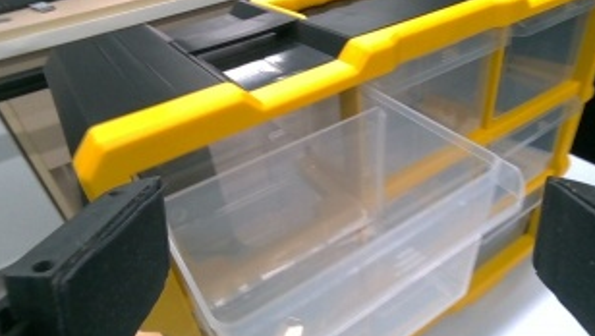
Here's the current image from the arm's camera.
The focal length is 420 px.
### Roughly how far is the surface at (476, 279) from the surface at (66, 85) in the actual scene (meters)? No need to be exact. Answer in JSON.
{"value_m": 0.40}

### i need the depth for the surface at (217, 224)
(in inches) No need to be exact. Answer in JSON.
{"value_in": 7}

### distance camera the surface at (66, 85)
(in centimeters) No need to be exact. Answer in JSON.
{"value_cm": 21}

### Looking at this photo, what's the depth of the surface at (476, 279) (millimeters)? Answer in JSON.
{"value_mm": 425}

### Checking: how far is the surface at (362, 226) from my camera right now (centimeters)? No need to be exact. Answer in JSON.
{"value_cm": 25}

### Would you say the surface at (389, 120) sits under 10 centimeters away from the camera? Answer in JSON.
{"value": false}

